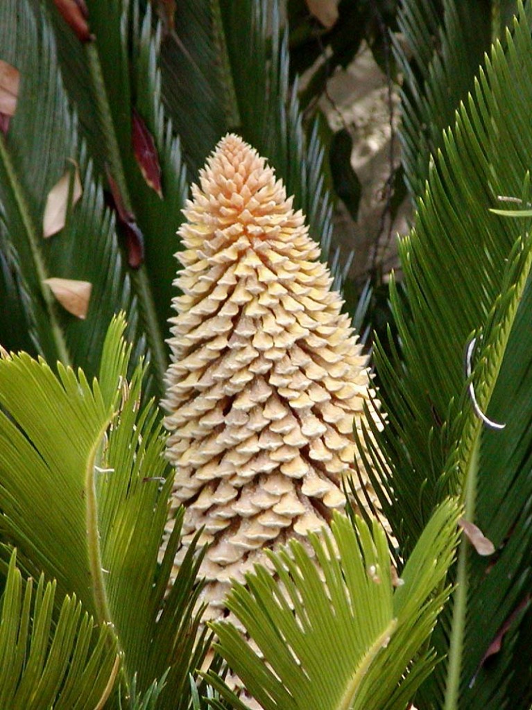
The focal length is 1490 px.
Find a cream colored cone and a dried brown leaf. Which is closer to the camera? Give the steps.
Cream colored cone: at (256, 373), depth ≈ 102.4 cm
Dried brown leaf: at (127, 226), depth ≈ 134.2 cm
Compare the depths: 102.4 < 134.2
Closer: cream colored cone
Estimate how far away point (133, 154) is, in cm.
134.2
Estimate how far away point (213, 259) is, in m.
1.05
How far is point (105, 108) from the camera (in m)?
1.35
